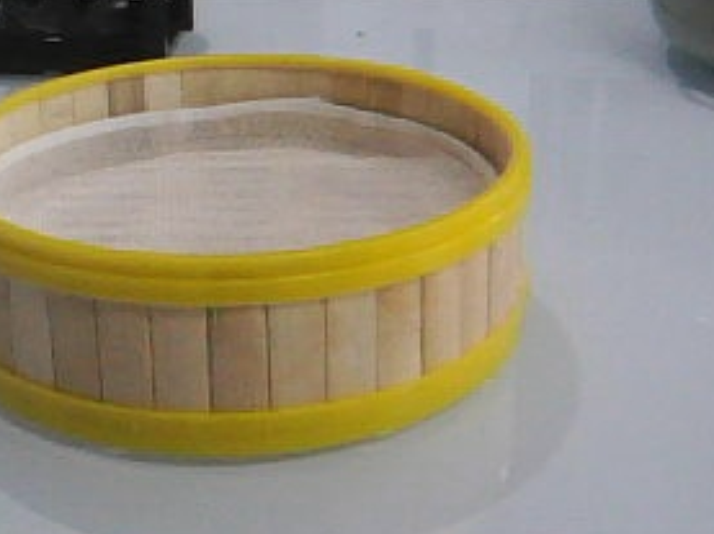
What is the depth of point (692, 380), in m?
0.448
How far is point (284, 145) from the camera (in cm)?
57.4
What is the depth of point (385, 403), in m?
0.406
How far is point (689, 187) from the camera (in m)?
0.611
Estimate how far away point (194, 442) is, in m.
0.397
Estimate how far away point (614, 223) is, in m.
0.570
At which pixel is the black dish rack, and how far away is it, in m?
(3, 19), 0.755 m
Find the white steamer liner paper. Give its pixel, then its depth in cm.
(225, 176), 54.6 cm
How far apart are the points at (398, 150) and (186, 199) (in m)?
0.097
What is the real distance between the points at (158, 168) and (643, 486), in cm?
25.3
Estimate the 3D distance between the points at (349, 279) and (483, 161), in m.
0.142
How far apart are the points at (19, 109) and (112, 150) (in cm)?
4.9
